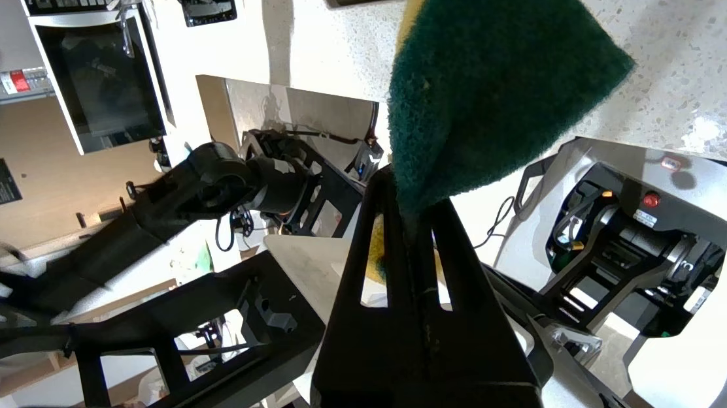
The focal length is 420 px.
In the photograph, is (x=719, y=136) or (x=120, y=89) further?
(x=120, y=89)

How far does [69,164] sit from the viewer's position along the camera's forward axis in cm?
294.3

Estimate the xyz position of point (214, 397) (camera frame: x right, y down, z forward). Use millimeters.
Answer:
(-88, 114, 247)

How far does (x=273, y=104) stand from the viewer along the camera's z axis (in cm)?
288.1

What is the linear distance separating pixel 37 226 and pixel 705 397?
364.5 cm

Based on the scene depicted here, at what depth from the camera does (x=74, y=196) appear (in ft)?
9.875

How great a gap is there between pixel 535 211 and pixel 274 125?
217.0 cm

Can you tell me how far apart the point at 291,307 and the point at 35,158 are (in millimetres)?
3353

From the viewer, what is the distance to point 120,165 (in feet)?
10.333

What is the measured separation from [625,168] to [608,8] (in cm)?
73.0

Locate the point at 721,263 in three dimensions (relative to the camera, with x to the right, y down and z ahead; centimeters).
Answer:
(69.1, 11.5, 80.1)

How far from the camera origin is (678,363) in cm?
88.3

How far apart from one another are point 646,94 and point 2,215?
11.930ft

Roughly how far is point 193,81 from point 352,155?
1.109 meters

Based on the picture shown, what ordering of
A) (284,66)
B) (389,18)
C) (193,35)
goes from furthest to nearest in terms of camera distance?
1. (193,35)
2. (284,66)
3. (389,18)

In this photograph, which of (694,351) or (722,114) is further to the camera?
(694,351)

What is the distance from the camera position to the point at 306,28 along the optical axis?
1.751 feet

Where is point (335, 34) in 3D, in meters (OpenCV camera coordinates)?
(-0.033, -0.197, 0.483)

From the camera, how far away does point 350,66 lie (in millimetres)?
482

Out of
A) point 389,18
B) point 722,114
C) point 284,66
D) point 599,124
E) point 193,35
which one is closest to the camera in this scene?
point 722,114

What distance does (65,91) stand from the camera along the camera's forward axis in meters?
1.178

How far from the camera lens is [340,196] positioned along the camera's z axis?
0.641 meters

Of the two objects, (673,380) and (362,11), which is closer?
(362,11)
